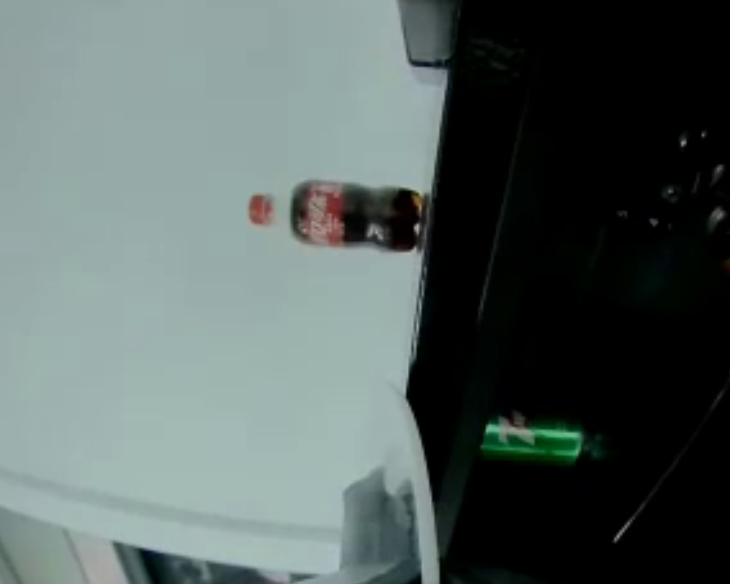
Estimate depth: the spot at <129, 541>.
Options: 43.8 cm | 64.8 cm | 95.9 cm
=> 64.8 cm
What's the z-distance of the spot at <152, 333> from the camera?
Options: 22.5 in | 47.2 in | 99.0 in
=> 22.5 in
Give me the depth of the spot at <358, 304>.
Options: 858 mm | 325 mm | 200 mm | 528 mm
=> 528 mm
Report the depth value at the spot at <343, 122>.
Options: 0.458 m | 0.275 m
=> 0.458 m
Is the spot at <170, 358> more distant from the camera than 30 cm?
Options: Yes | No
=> Yes
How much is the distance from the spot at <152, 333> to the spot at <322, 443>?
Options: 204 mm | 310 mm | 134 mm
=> 310 mm
